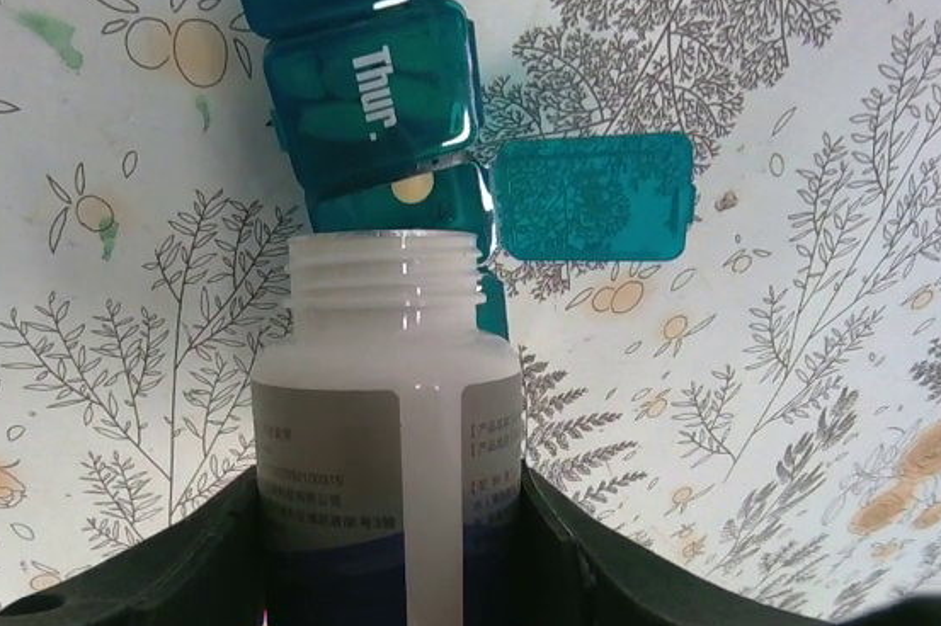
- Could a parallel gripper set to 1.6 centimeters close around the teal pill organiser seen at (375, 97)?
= no
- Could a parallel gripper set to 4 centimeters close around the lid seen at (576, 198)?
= yes
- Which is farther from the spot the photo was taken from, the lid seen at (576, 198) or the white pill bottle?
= lid
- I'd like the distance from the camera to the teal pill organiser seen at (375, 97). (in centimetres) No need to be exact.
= 13
